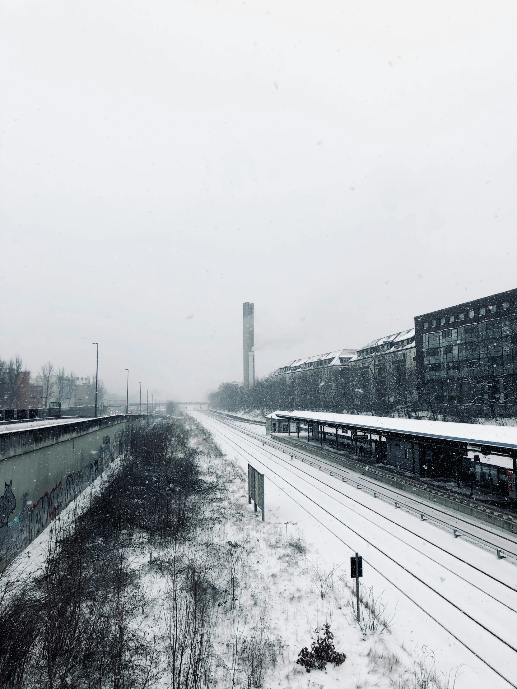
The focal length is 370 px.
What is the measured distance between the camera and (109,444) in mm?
33000

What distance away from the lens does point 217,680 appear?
25.4 feet

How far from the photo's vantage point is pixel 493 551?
1340 cm

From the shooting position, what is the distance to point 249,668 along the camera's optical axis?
805cm

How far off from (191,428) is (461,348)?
5186cm

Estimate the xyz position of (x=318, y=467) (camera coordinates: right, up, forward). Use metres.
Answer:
(4.98, -10.17, 30.52)

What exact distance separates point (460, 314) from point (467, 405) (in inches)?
696

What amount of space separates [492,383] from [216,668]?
57038mm

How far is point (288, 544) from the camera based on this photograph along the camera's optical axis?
1511 centimetres

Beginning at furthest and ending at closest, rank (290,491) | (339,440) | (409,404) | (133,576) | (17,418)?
(409,404), (339,440), (17,418), (290,491), (133,576)

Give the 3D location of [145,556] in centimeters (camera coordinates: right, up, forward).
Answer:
(-422, -788, 1373)

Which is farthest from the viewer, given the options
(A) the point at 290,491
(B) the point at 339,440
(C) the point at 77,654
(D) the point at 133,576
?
(B) the point at 339,440

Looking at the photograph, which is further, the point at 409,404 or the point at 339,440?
the point at 409,404

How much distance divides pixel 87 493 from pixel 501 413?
5601 cm

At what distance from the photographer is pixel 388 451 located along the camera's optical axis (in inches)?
1110

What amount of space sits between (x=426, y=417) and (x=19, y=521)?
6167cm

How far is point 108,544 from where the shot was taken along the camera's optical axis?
1450 cm

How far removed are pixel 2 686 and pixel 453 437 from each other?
18234 millimetres

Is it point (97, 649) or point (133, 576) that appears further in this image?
point (133, 576)

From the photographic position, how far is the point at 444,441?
21.0 metres

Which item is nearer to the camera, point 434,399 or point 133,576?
point 133,576

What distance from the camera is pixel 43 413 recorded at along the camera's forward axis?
50344mm

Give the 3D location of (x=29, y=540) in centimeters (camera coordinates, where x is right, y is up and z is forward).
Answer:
(-841, -721, 1355)
